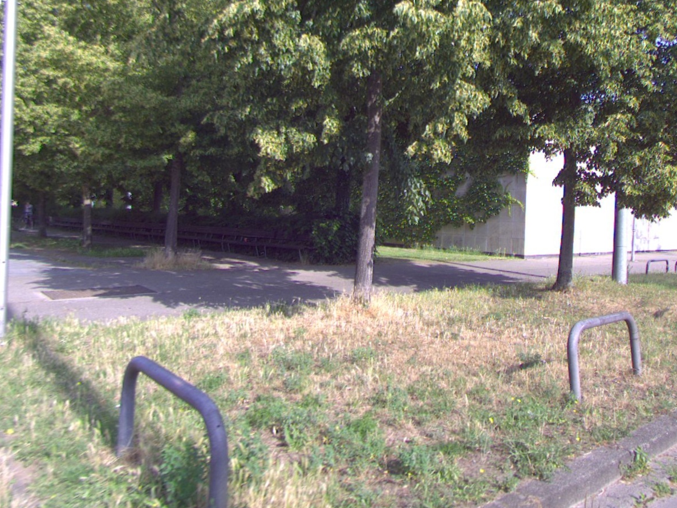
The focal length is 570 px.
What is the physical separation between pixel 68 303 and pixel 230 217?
11.3 m

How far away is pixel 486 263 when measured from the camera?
16.7 m

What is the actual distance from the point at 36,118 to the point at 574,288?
1456 centimetres

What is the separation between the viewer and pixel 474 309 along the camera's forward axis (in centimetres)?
825

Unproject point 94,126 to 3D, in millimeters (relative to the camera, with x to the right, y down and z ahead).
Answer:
(-4720, -2383, 11134)

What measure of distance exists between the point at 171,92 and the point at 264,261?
4.55 metres

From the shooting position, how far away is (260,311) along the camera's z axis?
782 centimetres

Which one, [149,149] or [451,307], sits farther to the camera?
[149,149]

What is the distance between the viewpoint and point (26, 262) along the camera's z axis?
1350cm

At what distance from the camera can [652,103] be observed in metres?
8.84

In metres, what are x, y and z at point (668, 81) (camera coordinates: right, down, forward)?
(5.47, -2.75, 8.99)

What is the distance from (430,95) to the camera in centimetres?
581

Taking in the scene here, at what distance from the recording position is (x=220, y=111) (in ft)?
23.1

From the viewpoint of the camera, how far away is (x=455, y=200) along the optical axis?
23.4 meters

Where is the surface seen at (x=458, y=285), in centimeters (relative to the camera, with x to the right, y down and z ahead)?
(227, 58, 1066)

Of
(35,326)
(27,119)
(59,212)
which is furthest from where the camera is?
(59,212)

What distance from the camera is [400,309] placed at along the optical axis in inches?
311

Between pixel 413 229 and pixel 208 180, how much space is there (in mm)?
13796

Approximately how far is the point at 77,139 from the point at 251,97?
19.5 ft

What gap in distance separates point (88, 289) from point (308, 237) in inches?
270

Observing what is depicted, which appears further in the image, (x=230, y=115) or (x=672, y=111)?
(x=672, y=111)

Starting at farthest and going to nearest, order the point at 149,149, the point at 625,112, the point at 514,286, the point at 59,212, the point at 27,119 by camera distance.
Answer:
the point at 59,212
the point at 27,119
the point at 149,149
the point at 514,286
the point at 625,112

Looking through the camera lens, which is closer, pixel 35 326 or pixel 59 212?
pixel 35 326
